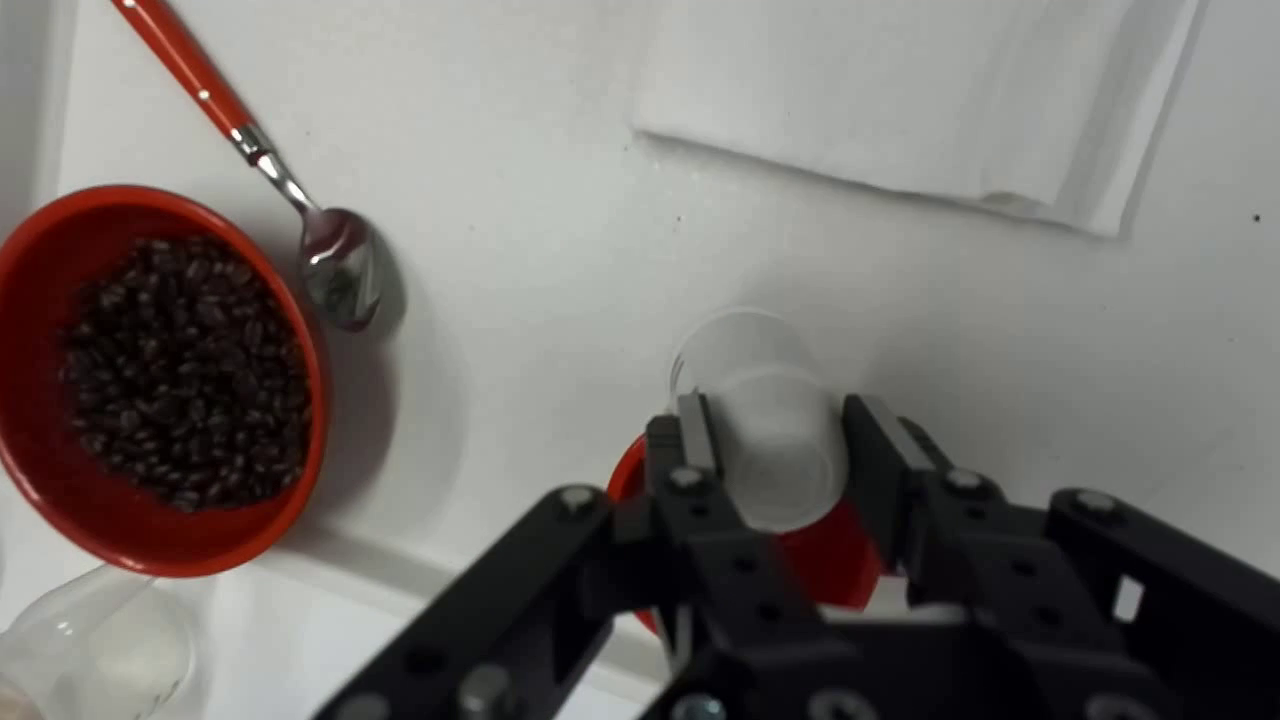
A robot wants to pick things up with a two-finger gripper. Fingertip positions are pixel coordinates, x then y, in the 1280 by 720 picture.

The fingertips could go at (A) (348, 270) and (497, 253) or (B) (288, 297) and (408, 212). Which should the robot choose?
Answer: B

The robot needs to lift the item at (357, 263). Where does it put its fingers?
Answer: [[280, 276], [422, 254]]

